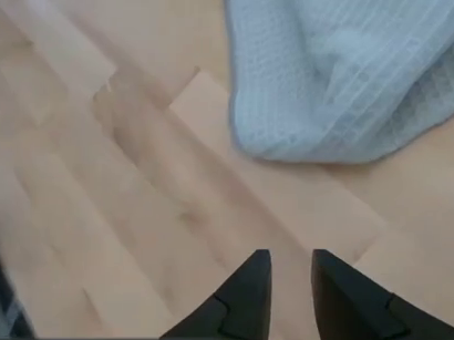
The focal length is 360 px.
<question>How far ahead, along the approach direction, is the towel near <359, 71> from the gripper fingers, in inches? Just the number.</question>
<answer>4.7</answer>
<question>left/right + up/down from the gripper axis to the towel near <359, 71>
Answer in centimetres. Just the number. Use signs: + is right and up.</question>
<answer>(4.3, 5.3)</answer>
